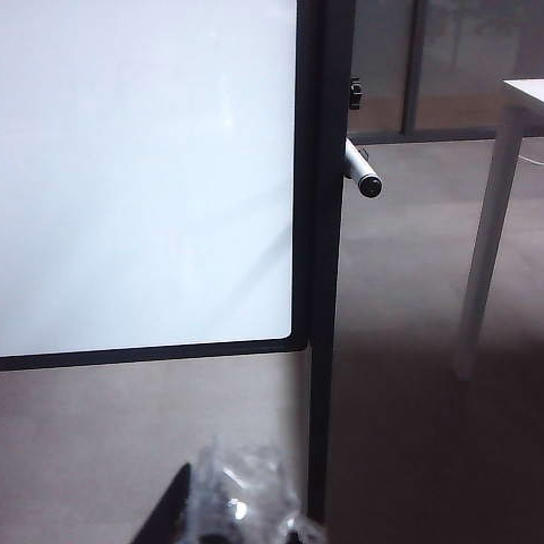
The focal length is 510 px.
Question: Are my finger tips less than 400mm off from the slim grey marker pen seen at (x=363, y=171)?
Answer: Yes.

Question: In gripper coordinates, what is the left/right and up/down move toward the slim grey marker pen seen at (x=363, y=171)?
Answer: 86mm right, 51mm down.

